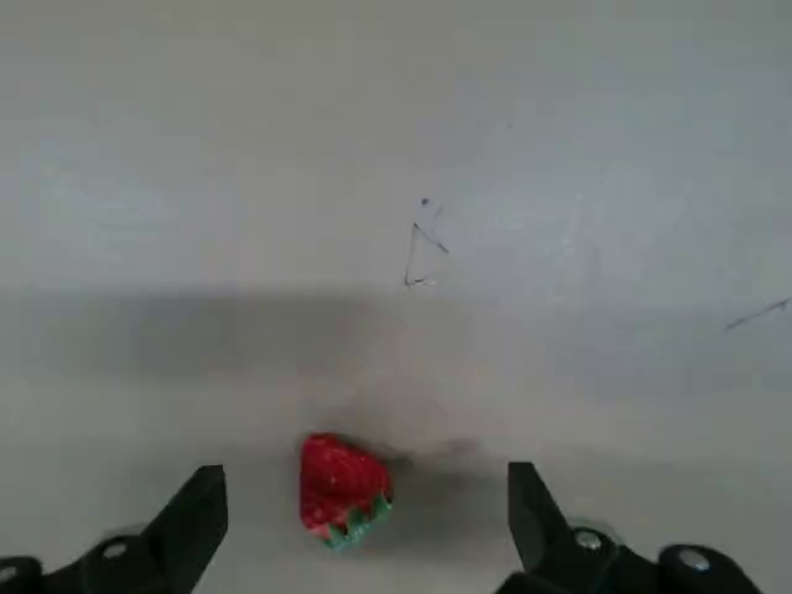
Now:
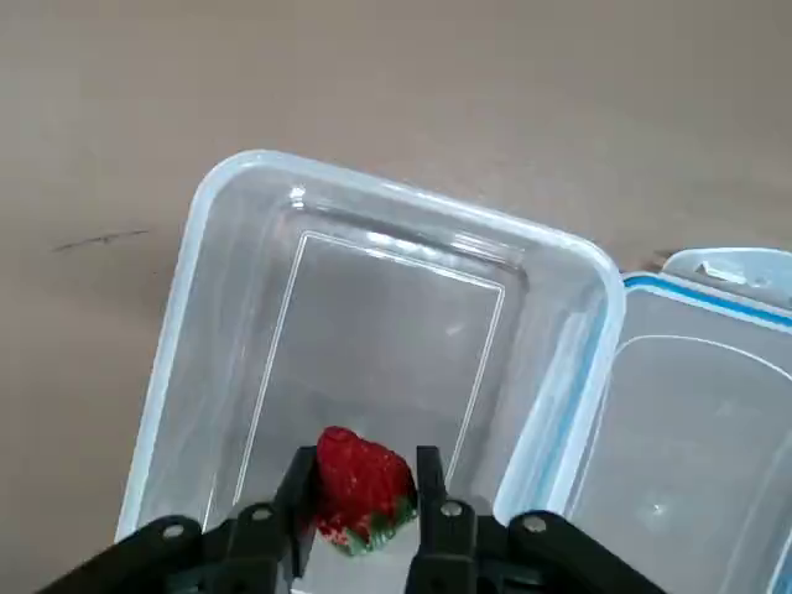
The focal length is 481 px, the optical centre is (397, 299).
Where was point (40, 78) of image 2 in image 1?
[708, 139]
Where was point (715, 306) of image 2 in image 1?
out of view
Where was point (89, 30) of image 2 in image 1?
[761, 72]
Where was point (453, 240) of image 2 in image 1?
out of view
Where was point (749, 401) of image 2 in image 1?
out of view
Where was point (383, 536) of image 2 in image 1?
moved
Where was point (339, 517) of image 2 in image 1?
moved
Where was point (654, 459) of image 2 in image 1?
out of view
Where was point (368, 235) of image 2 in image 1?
out of view
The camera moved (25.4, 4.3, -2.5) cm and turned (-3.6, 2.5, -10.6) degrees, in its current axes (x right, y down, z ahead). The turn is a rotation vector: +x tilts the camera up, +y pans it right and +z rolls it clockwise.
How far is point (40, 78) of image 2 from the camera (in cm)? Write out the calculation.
In image 1: (708, 139)
Lens distortion: small
Without the rotation = (708, 139) rotated by (3.6, -2.5, 10.6) degrees = (711, 168)
Disparity in x = 711 - 40 = 671 px
Pixels from centre = 711 - 397 = 314 px
Depth = (focal length · move right - pixels from centre · move ahead) / disparity = (481 · 25.4 - 314 · (-2.5)) / 671 = (12217.4 - (-785)) / 671 = 13002.4 / 671 = 19.4 cm
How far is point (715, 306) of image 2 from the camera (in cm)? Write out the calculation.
In image 1: out of view, so can't triangulate
Depth by eye ≈ 20.2 cm
